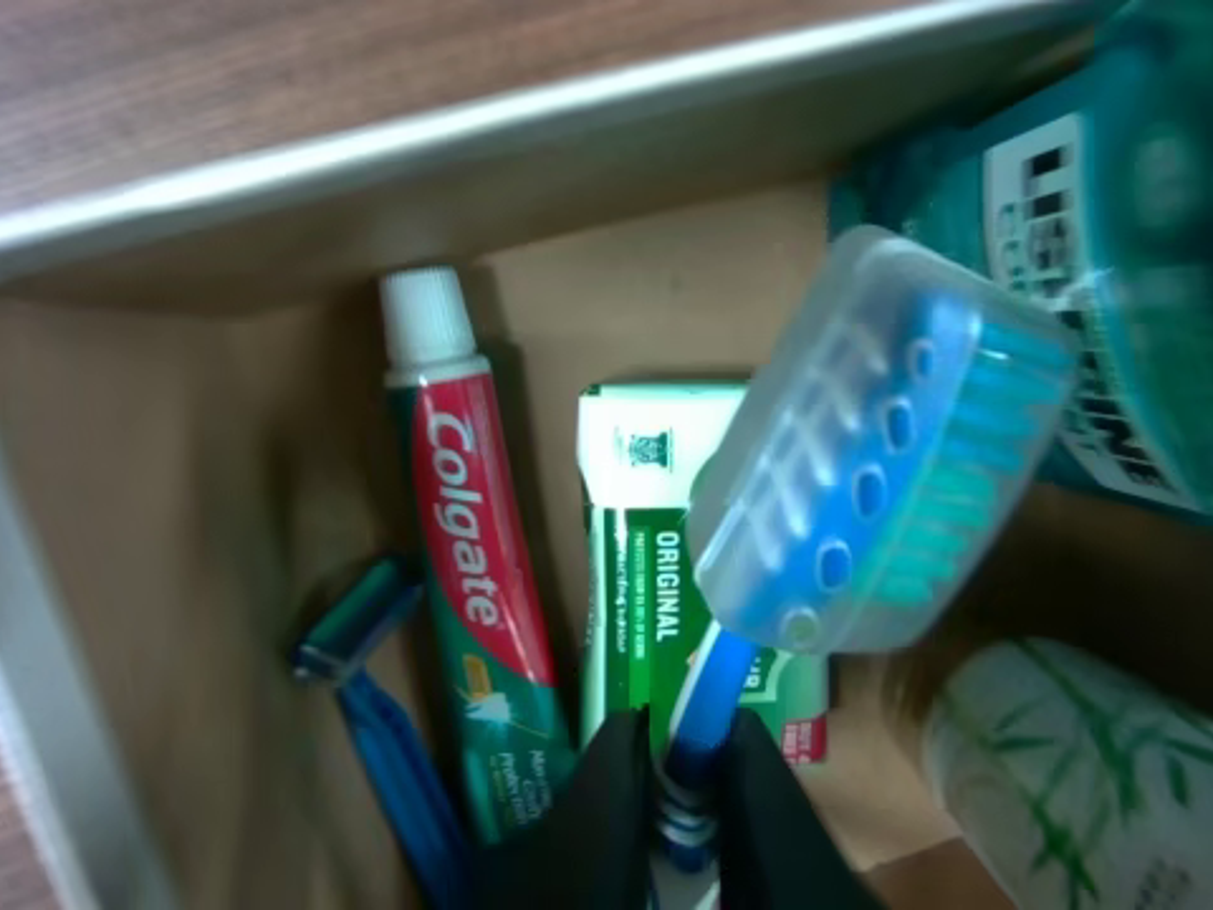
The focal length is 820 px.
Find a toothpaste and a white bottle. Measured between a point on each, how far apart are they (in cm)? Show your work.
Toothpaste: pixel (440, 380), depth ≈ 16.7 cm
White bottle: pixel (1130, 810), depth ≈ 13.3 cm
Offset in the image plane ≈ 14.3 cm
Depth offset = 16.7 - 13.3 = 3.4 cm
Straight-line distance = √(offset in the image plane² + depth offset²) = √(14.3² + 3.4²) = 14.7 cm
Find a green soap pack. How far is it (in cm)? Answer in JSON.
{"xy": [653, 425], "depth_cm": 16.8}
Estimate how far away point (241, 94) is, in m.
0.175
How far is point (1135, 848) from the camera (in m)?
0.129
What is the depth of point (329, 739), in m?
0.165
